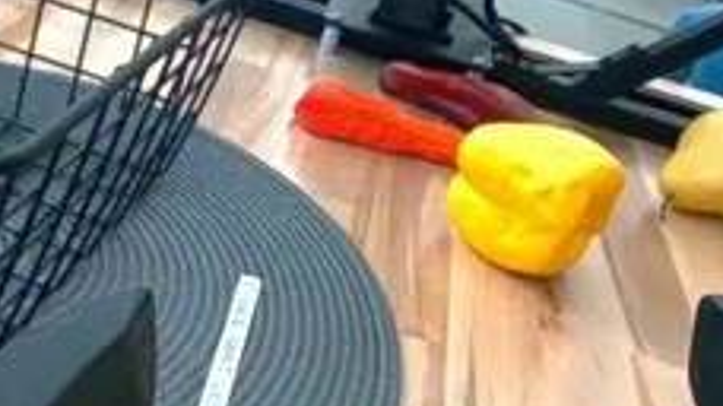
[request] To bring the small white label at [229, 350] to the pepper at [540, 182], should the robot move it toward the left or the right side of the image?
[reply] right
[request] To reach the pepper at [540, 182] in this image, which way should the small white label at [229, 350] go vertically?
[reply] up
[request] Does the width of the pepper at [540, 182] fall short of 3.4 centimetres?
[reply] no
